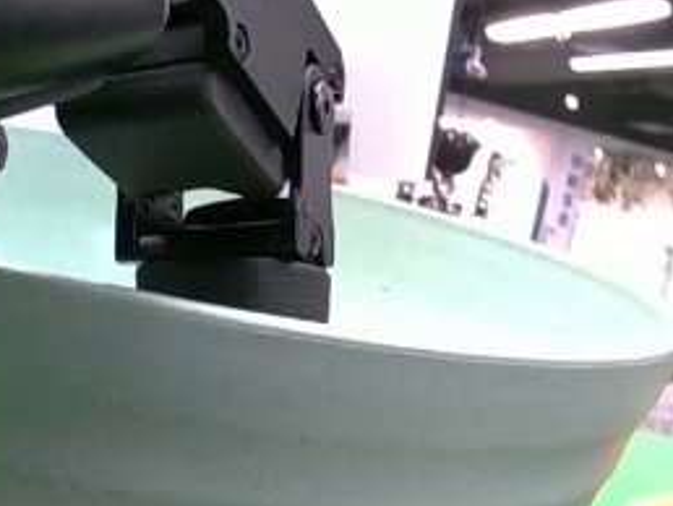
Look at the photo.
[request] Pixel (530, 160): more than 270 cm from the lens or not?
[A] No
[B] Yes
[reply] B
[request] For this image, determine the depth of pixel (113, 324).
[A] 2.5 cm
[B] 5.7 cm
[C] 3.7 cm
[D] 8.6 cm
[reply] D
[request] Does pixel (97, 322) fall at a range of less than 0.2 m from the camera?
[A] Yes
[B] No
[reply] A
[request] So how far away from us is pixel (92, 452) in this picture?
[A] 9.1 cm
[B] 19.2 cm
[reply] A
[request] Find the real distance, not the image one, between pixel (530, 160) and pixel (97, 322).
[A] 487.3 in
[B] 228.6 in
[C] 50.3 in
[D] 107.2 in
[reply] B
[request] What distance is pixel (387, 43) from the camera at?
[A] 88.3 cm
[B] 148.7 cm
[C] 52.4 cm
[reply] B
